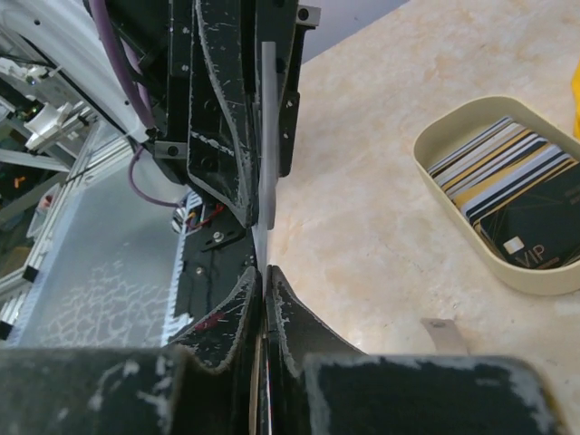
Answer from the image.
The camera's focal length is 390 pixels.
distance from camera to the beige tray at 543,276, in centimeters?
Roughly 25.7cm
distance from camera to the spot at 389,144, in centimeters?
Roughly 46.3cm
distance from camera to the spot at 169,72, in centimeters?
Roughly 19.8cm
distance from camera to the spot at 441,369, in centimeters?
Roughly 3.3cm
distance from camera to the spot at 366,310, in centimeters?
Roughly 35.3cm
